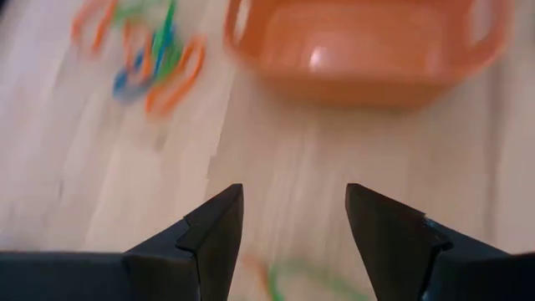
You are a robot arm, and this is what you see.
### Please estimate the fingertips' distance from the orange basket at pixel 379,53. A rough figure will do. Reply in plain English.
Measured at the fingertips, my distance to the orange basket at pixel 379,53 is 152 millimeters.

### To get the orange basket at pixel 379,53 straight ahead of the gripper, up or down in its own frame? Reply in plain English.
To aim directly at the orange basket at pixel 379,53, the end effector must shift, in its own frame, up.

